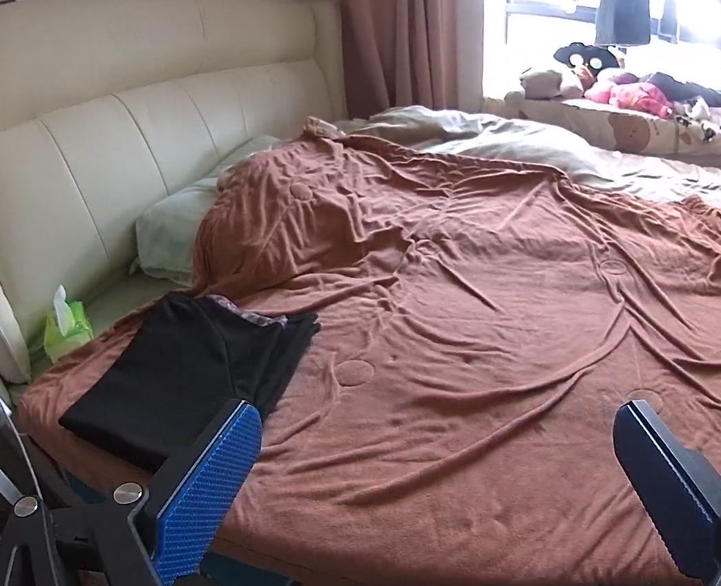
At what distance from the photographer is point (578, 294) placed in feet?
2.21

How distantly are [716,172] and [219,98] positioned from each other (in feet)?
6.12

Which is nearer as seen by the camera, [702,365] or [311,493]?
[311,493]

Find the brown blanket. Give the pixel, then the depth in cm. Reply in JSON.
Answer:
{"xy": [499, 337], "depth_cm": 59.4}

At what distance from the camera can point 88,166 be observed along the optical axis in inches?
27.23

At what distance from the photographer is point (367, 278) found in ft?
2.52

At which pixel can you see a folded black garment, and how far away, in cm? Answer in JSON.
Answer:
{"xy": [192, 375], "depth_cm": 51.2}

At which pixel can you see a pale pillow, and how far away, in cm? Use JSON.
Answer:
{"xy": [175, 233], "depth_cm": 78.6}

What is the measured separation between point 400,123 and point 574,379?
0.99 m

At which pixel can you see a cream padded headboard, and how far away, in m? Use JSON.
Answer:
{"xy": [119, 144], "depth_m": 0.763}

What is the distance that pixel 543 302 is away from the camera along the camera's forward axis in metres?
0.66

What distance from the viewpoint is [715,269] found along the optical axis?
25.27 inches

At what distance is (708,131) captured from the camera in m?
1.28

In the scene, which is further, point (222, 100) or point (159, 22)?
point (222, 100)

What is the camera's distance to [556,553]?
29.9cm

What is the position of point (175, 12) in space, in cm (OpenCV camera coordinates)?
(-52.2, -71.0, 85.5)

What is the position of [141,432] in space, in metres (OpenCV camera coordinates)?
(-0.253, 0.156, 0.416)

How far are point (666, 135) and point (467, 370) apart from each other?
163.3cm

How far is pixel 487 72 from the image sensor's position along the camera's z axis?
1.59 metres

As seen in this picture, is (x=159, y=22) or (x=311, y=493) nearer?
(x=311, y=493)

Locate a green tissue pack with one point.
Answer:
(65,323)

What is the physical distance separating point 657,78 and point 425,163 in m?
1.34
